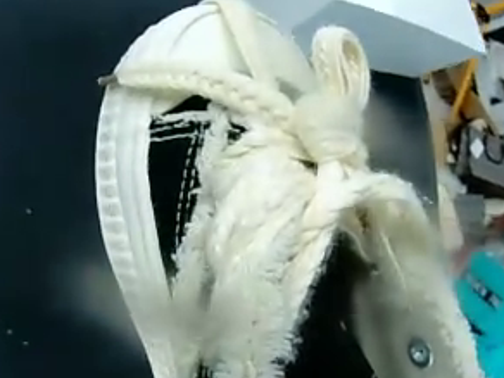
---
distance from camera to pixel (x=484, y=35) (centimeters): 193.0
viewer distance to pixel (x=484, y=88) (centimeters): 191.1
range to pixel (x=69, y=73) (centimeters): 30.3
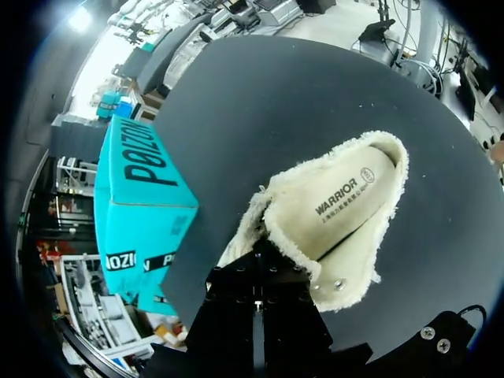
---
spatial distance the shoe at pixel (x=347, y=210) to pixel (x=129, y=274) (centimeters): 38.2
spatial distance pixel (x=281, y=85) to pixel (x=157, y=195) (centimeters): 25.4
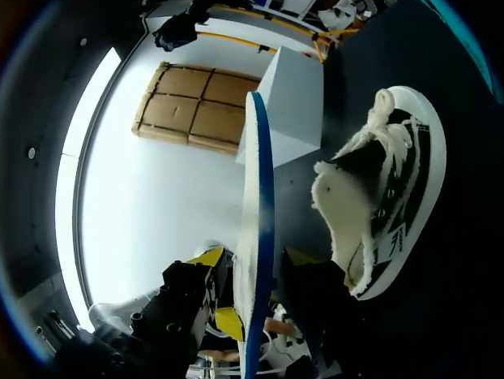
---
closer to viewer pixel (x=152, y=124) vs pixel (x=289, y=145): pixel (x=289, y=145)
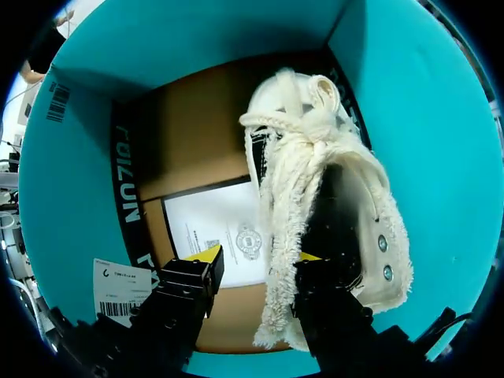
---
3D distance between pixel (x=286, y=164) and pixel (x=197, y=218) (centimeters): 11.9
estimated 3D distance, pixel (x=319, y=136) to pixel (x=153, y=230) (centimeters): 19.1
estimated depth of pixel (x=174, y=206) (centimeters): 16.4
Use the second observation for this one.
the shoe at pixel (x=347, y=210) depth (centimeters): 13.2
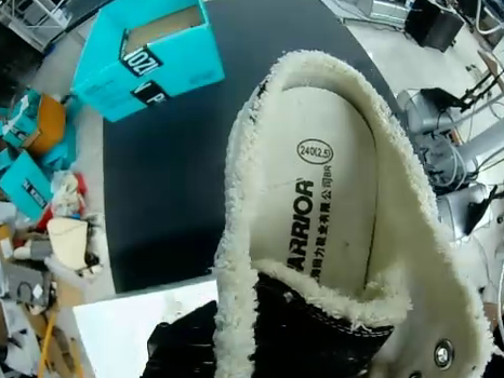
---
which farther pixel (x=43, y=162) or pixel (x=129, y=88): pixel (x=43, y=162)
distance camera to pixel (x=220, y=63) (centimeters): 41.1
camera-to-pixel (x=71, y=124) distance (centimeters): 131.2
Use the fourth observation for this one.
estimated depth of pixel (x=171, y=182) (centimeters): 16.4
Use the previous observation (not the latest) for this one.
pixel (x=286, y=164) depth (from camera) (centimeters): 8.0
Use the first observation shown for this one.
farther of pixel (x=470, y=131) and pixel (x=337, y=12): pixel (x=470, y=131)
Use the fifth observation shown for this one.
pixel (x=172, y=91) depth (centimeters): 44.1
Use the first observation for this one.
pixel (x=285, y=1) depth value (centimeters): 32.9
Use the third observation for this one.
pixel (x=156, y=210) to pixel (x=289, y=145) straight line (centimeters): 139.8
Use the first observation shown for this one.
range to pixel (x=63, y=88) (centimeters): 29.9
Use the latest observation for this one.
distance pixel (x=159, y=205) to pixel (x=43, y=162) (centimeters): 144.6
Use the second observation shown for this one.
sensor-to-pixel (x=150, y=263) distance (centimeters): 26.8
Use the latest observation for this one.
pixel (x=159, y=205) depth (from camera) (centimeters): 40.6
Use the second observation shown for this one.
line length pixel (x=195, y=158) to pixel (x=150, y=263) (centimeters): 23.5
